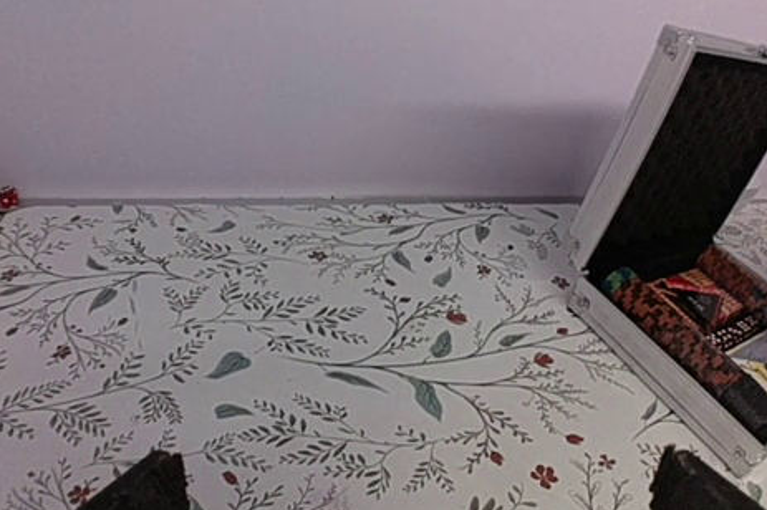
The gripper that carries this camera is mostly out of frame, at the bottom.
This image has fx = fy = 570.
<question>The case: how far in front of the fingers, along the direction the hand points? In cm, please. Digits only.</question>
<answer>31.0</answer>
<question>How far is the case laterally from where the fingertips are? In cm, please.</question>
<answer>21.6 to the right</answer>
